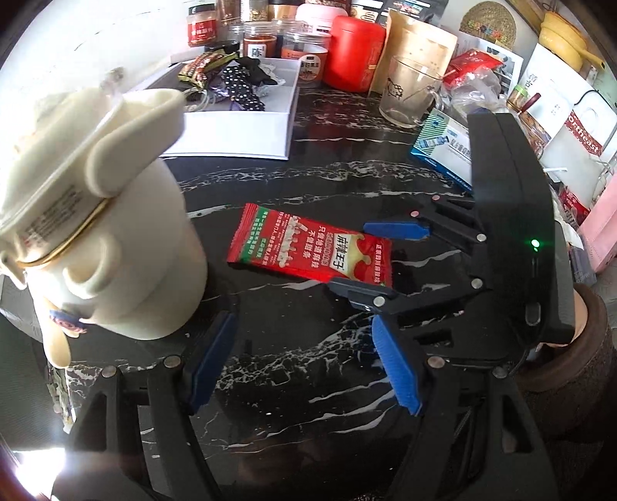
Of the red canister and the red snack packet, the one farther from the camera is the red canister.
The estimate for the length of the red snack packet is 154 millimeters.
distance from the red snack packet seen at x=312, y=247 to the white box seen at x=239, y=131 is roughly 161 millimeters
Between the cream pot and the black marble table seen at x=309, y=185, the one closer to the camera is the cream pot.
